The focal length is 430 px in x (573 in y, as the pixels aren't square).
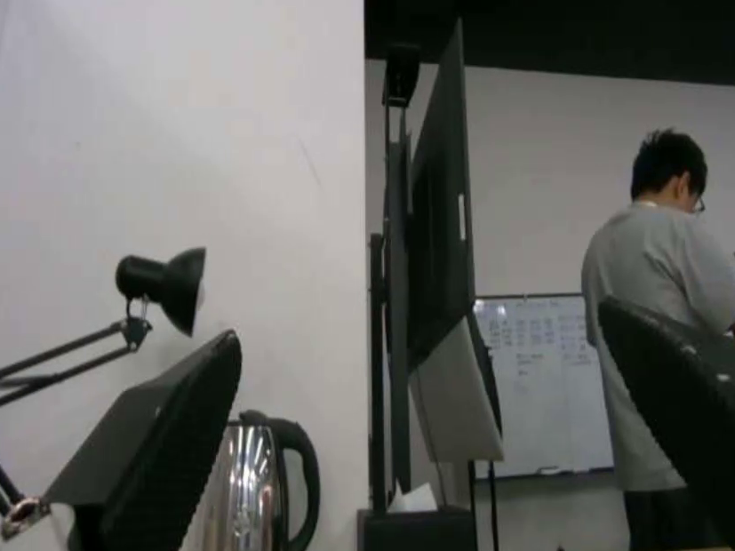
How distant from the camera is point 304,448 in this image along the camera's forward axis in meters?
0.81

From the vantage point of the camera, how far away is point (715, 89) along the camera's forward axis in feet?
11.68

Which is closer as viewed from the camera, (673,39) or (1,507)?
(1,507)

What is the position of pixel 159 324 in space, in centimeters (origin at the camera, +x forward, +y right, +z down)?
(91.0, -43.0, 7.8)

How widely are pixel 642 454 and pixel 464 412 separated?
0.83 meters

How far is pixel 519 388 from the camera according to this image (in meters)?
2.81

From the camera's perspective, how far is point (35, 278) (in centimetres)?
90.1

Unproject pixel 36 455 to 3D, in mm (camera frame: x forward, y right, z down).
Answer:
(840, -637, 260)

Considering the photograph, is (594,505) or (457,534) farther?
(594,505)

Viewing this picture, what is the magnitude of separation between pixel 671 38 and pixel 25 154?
4.18 metres

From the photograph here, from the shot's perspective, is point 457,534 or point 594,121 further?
point 594,121

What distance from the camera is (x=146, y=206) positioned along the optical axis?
95.5 cm

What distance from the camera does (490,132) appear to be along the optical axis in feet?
10.98

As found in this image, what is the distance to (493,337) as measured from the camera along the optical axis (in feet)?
9.37

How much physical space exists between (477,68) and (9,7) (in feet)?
10.12

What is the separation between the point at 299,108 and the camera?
1036 mm

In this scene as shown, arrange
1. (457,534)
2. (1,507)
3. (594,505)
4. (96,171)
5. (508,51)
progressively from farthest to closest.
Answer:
1. (508,51)
2. (594,505)
3. (96,171)
4. (457,534)
5. (1,507)

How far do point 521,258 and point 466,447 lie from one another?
1.47 m

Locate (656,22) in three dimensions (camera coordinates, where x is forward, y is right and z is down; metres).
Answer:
(3.341, 2.284, -1.500)

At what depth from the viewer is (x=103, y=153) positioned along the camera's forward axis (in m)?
0.97

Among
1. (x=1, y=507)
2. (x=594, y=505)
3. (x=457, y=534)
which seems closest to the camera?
(x=1, y=507)

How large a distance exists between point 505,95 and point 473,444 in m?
2.28

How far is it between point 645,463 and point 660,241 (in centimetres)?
49.0
